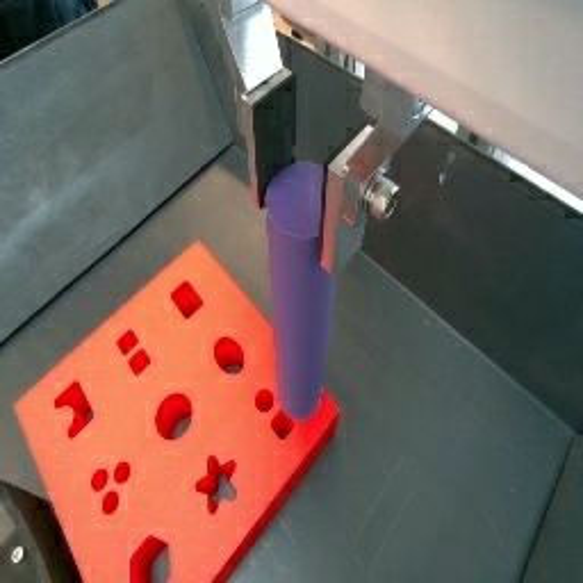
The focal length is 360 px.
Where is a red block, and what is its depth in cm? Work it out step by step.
Pixel: (160, 399)
Endpoints: (80, 342), (253, 538)
Size in the image = sqrt((253 - 80)^2 + (538 - 342)^2) = 261 px
Real size: about 23.2 cm
Distance = focal length * real size / size in the image = 360 * 23.2 / 261 = 32.0 cm
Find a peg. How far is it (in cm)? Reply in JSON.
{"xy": [299, 297], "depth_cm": 16.2}
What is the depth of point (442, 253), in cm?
37.5
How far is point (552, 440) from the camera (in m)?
0.36
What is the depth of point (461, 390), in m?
0.39
